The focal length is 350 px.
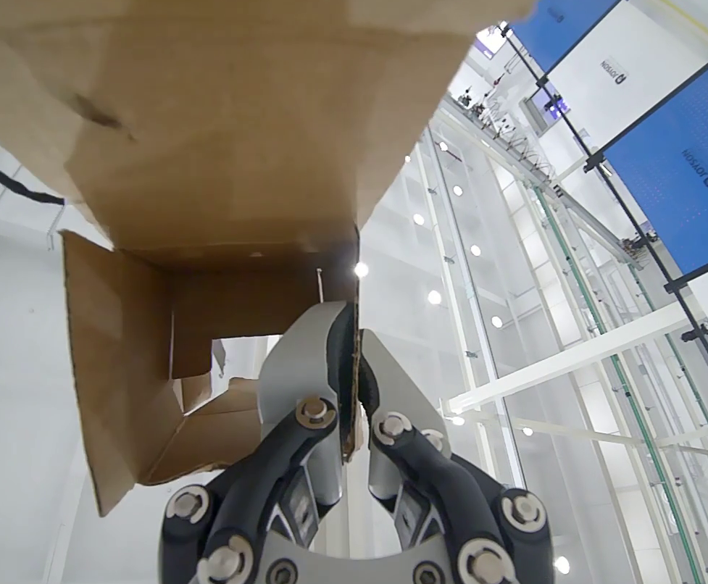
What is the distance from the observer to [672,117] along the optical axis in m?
2.69

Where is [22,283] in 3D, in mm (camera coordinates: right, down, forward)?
(-4927, -158, 4929)

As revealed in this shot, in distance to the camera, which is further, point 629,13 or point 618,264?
point 618,264

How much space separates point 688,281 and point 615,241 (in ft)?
16.54

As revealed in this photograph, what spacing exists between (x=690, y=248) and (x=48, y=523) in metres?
6.88

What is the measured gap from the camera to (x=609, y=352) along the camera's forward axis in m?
2.77

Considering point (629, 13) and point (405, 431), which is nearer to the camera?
point (405, 431)

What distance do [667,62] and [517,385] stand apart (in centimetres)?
300.4

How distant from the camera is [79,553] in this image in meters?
3.53

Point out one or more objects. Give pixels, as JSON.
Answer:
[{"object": "carton", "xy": [219, 125]}]

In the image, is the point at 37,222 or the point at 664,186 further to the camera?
the point at 37,222

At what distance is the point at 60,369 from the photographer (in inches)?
179.17

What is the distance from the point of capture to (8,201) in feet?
16.73

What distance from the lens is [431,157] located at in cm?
701.2

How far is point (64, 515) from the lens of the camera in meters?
3.69

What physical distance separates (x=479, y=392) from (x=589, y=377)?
2.58 meters

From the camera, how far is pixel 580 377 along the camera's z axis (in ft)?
16.65

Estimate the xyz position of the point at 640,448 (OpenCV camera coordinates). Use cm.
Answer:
(415.9, 222.9, 458.9)
